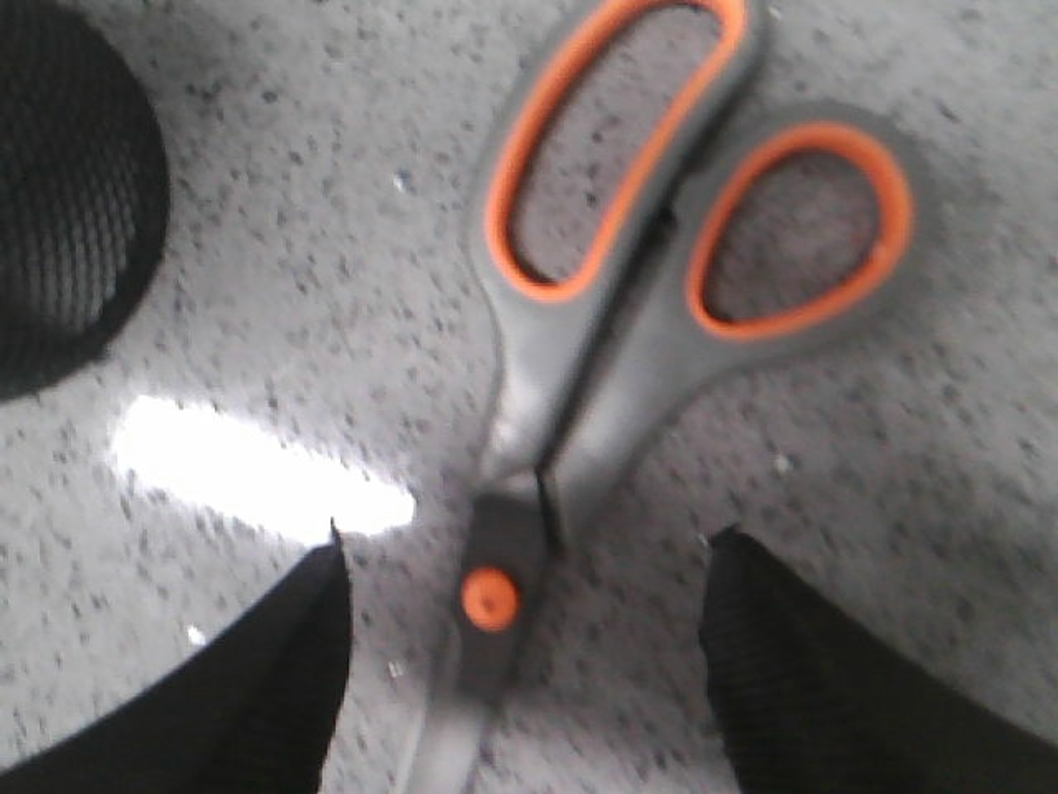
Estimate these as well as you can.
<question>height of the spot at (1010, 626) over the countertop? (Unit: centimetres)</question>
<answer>Its height is 0.0 centimeters.</answer>
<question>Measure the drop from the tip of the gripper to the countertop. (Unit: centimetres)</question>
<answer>I'd estimate 3.7 centimeters.</answer>
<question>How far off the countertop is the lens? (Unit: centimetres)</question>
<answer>The camera is at 15.5 centimeters.</answer>
